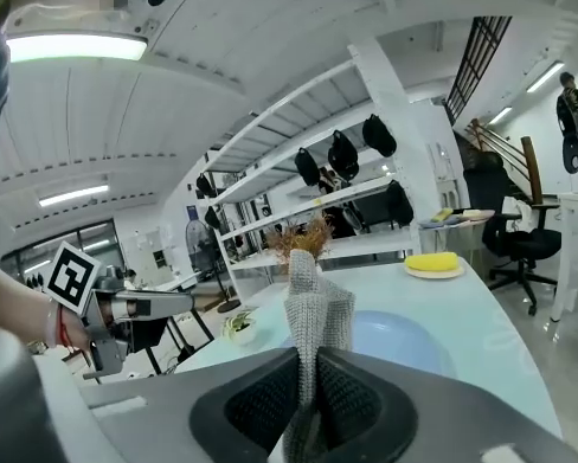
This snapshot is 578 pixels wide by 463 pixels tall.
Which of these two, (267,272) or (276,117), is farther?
(267,272)

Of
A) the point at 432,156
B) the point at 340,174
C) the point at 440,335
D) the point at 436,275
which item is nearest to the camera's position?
the point at 440,335

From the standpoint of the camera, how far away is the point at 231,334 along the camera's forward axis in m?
0.346

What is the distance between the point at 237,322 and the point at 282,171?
5.189ft

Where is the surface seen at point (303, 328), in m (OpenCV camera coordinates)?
(0.008, 0.057, 0.095)

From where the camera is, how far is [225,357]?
0.336m

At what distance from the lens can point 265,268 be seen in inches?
104.80

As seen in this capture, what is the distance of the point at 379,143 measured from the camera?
0.917 metres

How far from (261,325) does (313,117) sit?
186.8 cm

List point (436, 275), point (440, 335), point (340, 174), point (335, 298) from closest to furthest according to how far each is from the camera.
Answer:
point (335, 298), point (440, 335), point (436, 275), point (340, 174)

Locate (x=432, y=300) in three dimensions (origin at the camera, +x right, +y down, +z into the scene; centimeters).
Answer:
(31.1, 14.1, 29.7)

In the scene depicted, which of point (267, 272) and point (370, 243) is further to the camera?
point (267, 272)

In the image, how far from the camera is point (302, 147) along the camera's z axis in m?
1.270

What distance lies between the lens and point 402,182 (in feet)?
3.030

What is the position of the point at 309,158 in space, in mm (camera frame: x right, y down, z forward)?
(135, -509, 1205)

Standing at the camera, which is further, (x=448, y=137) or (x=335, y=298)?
(x=448, y=137)

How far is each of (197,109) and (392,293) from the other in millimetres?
3147

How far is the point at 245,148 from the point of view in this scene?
1920 millimetres

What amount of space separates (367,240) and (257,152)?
5.329 feet

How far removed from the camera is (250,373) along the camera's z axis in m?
0.061

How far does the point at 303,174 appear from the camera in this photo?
125.1 centimetres

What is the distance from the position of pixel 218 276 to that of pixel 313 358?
290.1cm

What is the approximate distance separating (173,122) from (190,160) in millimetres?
1031
